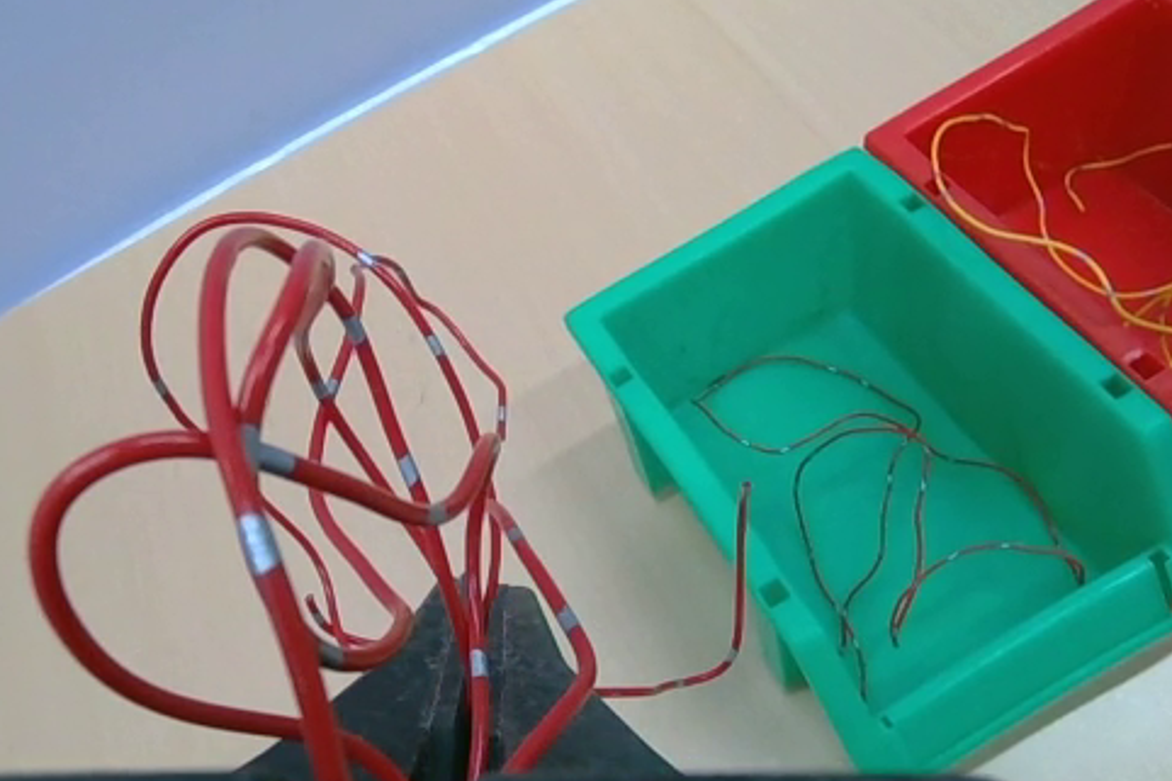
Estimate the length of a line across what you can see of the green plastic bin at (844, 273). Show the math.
Real size ≈ 18.2 cm
Edge pixels: (760, 202), (1056, 697)
Apparent size = √((1056 - 760)² + (697 - 202)²) = 577 px
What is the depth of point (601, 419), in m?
0.396
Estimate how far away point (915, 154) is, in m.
0.316
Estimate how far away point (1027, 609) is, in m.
0.315
